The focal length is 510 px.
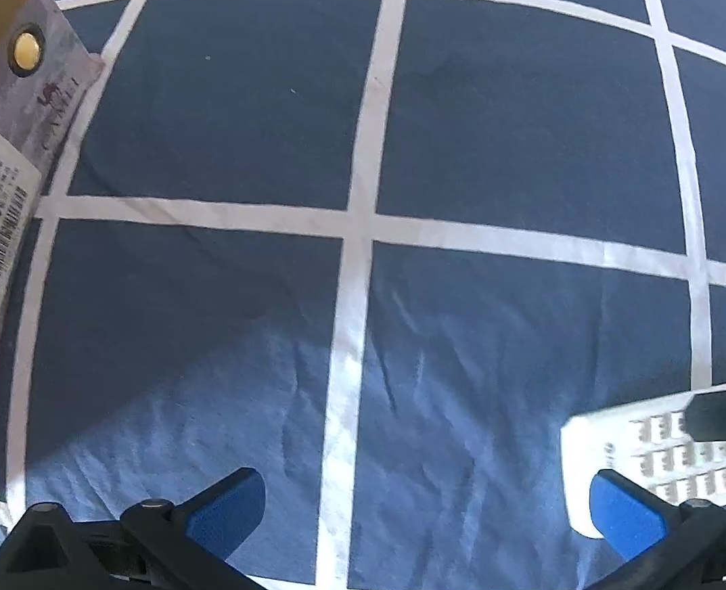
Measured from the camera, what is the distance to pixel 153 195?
218 mm

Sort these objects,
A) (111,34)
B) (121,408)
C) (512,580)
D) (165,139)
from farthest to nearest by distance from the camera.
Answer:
(111,34) > (165,139) > (121,408) > (512,580)

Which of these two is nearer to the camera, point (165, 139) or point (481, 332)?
point (481, 332)

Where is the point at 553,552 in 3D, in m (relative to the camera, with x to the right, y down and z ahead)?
(0.076, 0.104, 0.174)

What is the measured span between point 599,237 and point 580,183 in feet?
0.089

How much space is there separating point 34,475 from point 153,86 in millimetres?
200

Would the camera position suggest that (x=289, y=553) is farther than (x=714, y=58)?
No

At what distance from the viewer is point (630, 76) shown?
9.01 inches

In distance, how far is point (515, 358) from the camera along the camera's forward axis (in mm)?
194

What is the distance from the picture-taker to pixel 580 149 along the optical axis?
21.7cm

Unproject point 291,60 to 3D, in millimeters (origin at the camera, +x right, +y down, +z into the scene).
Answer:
(-38, -118, 234)

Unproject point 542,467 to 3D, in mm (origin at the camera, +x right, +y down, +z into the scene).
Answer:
(71, 68, 183)

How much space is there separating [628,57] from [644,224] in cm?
10.7

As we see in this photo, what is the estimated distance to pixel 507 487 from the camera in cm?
18.2

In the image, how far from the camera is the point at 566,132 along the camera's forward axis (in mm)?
219

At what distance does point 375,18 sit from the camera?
239 millimetres

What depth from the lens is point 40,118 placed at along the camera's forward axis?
8.09 inches

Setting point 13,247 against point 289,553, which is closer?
point 289,553

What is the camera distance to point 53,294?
209 millimetres

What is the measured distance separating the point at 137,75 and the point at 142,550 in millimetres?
245

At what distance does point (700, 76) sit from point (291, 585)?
34.2 centimetres

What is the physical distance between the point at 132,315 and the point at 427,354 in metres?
0.128

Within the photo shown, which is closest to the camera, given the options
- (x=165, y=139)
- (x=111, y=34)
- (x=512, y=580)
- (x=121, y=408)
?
(x=512, y=580)
